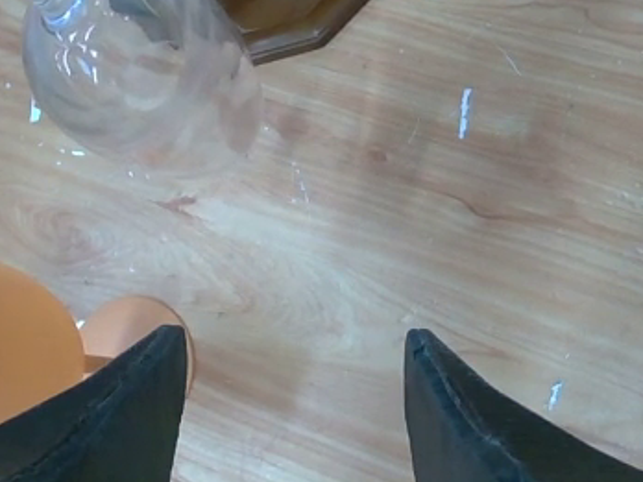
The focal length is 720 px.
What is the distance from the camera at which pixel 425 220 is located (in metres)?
0.36

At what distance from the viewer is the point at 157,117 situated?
0.23 meters

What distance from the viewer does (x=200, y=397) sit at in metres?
0.37

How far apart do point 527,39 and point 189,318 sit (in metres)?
0.22

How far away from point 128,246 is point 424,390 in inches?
11.96

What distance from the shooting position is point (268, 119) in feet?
1.27

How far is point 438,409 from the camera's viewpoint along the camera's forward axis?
0.11 metres

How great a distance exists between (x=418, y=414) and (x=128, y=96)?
0.463ft

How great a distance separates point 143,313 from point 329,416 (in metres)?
0.12

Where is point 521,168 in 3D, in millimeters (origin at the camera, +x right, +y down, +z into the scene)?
(97, -35, 347)

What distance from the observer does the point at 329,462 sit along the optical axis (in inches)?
13.73

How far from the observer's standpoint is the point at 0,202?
1.401 ft

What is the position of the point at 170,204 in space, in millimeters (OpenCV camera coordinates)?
(-83, -20, 396)

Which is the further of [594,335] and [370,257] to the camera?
[370,257]

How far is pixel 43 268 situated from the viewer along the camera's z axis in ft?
1.35

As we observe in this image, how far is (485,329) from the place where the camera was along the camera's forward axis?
33.9cm

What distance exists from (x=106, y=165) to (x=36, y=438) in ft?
1.12

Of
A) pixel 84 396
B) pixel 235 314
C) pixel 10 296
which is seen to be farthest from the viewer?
pixel 235 314

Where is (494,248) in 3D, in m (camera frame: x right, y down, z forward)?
(0.083, 0.004, 0.344)

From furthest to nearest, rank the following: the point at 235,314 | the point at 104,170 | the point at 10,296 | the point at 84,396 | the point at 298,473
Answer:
1. the point at 104,170
2. the point at 235,314
3. the point at 298,473
4. the point at 10,296
5. the point at 84,396

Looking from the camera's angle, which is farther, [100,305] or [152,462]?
[100,305]

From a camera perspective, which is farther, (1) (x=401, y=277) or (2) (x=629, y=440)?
(1) (x=401, y=277)
